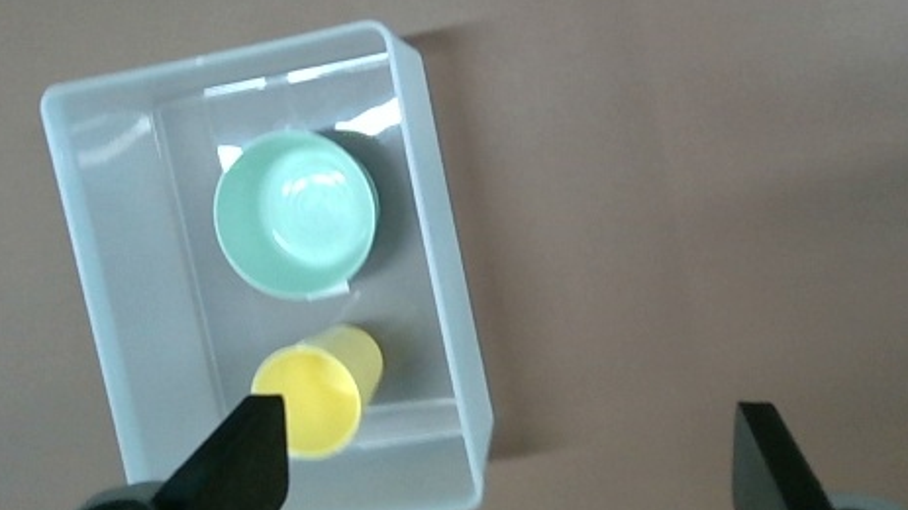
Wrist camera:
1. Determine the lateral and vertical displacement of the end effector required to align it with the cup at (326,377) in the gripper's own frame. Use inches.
Left: 5.9in and down: 4.7in.
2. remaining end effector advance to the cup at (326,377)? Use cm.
34.4cm.
